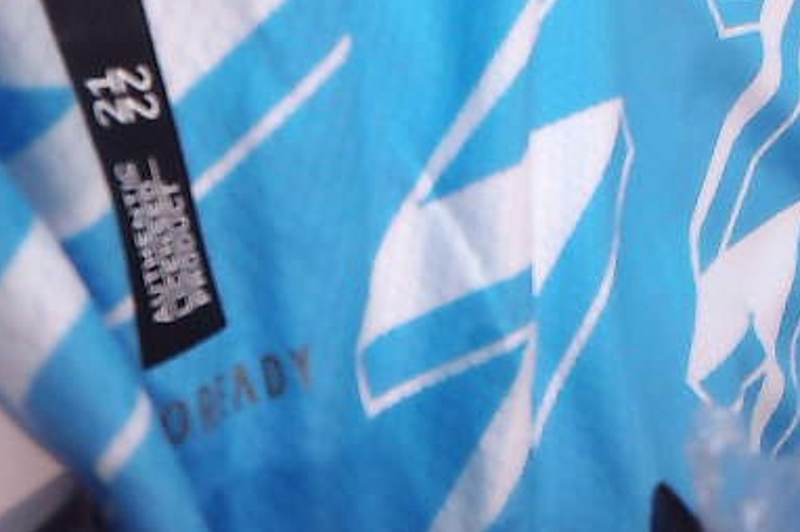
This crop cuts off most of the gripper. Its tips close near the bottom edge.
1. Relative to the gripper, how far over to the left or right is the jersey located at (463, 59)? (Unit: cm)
Right by 0.9 cm.
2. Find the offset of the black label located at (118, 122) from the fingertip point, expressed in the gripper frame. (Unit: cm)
Left by 2.5 cm; up by 3.5 cm; forward by 1.9 cm.
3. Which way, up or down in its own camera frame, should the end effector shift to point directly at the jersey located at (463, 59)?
Up.
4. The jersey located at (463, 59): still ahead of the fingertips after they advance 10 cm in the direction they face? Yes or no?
No.
